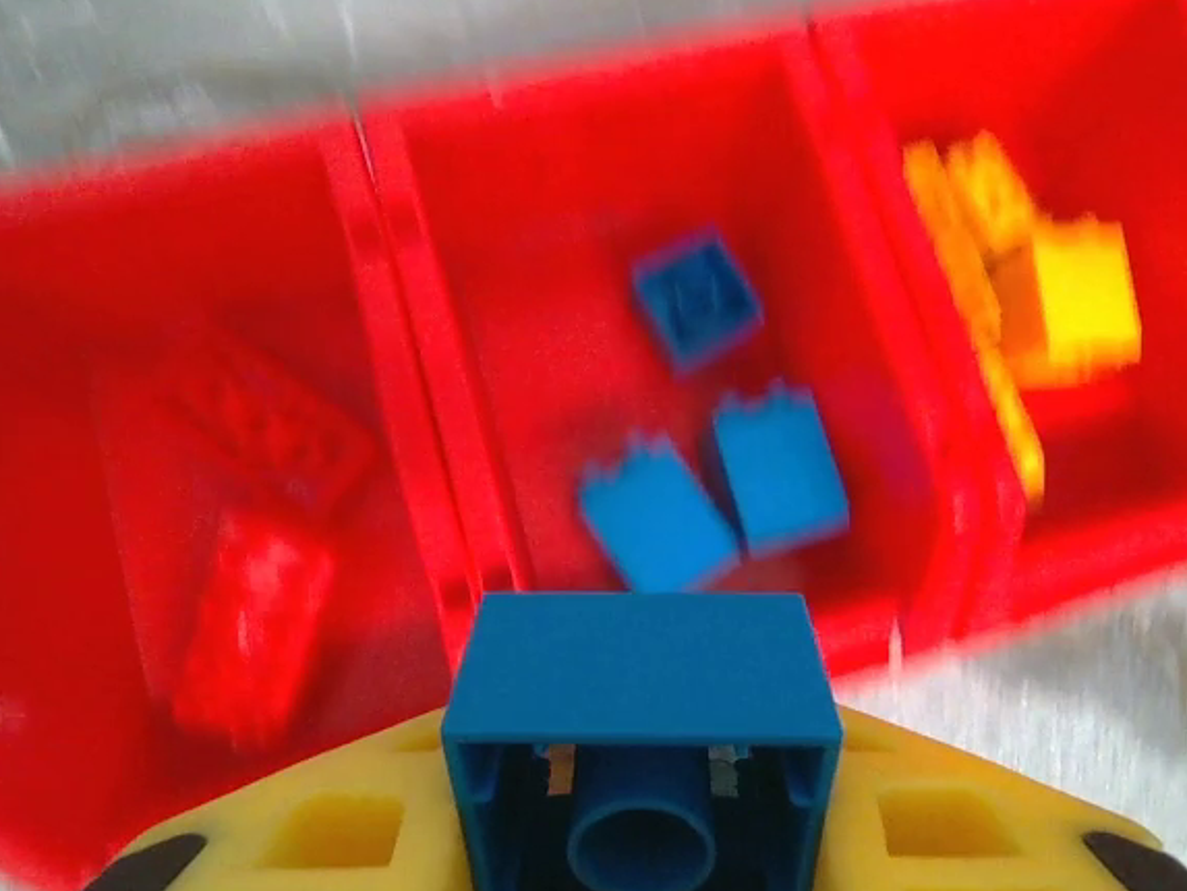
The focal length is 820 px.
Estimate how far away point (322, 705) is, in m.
0.247
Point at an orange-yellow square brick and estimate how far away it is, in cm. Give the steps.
Position in the image: (1063, 289)
Edges: (1004, 312), (1134, 290)
Span in the image = sqrt((1134 - 1004)^2 + (312 - 290)^2) = 132 px
True span: about 4.0 cm
Distance = focal length * true span / span in the image = 820 * 4.0 / 132 = 24.8 cm
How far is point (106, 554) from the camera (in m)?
0.242
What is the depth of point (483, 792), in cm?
6.7
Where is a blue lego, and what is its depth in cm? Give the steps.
Position in the image: (659, 693)
Edges: (450, 768), (833, 768)
Span in the image = 833 - 450 = 383 px
True span: about 3.1 cm
Distance = focal length * true span / span in the image = 820 * 3.1 / 383 = 6.6 cm
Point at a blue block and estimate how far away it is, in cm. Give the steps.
Position in the image: (701, 305)
Edges: (671, 250), (725, 350)
Span in the image = sqrt((725 - 671)^2 + (350 - 250)^2) = 114 px
True span: about 3.6 cm
Distance = focal length * true span / span in the image = 820 * 3.6 / 114 = 25.9 cm
